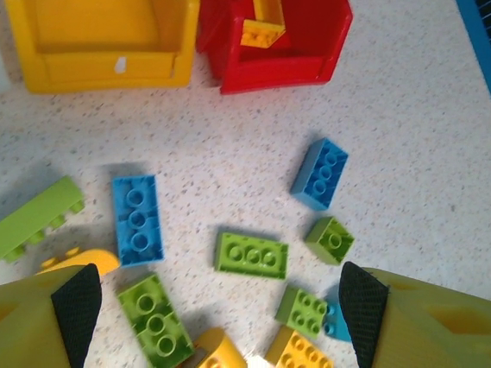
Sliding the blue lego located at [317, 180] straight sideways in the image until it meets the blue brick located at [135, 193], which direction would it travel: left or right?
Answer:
Left
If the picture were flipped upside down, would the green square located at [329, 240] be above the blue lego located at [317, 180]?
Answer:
Yes
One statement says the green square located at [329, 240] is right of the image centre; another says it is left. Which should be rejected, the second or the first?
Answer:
The second
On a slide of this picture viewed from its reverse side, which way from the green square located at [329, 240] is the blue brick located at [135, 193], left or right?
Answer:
Right
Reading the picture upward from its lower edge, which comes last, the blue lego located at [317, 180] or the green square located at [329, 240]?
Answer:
The blue lego
